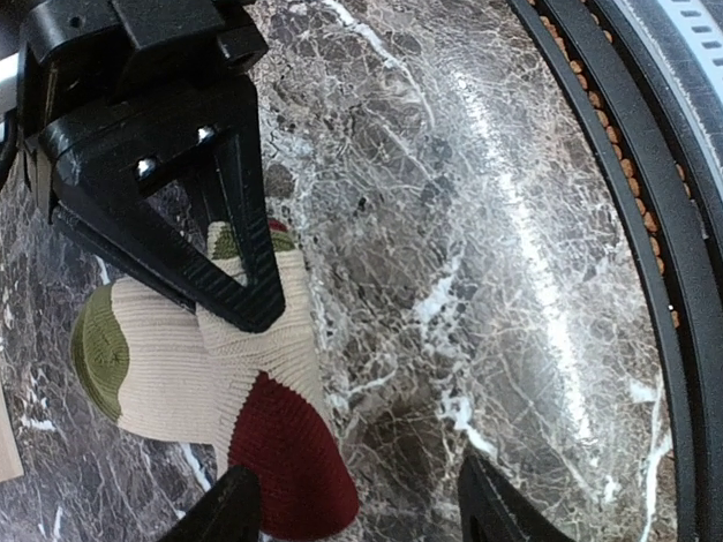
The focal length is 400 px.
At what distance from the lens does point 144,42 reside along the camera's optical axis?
0.227ft

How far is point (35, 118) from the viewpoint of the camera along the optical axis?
3.00 inches

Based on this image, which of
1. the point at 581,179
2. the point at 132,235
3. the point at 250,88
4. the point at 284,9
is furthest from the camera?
the point at 284,9

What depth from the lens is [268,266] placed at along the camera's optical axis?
0.416 ft

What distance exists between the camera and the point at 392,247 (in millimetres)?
147

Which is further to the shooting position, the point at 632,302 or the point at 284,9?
the point at 284,9

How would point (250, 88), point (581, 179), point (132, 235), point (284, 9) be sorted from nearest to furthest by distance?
point (132, 235) < point (250, 88) < point (581, 179) < point (284, 9)

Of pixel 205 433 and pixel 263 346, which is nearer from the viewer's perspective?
pixel 263 346

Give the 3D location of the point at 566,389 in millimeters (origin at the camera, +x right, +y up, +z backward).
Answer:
(77, -44, -130)

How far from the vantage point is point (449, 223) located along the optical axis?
0.474 ft

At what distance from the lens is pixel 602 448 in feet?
0.407

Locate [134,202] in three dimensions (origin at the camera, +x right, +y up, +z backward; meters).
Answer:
(-0.059, 0.018, -0.090)

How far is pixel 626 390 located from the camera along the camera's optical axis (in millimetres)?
125

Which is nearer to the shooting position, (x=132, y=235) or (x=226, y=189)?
(x=132, y=235)

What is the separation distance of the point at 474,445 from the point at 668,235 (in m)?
0.115

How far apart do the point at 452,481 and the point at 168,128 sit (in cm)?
15.2

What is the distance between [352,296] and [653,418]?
0.133 m

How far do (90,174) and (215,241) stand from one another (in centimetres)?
5.3

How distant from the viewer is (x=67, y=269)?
173 mm

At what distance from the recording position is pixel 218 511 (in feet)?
0.215

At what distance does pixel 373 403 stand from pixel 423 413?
0.019 metres

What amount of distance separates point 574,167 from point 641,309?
0.062m

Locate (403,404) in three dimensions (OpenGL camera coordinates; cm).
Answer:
(1.5, -4.9, -13.9)
